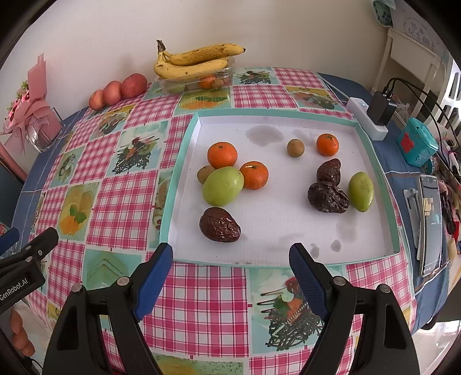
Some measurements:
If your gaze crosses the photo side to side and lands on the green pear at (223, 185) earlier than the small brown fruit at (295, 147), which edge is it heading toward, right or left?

Right.

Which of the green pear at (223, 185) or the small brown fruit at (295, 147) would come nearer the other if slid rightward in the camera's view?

The green pear.

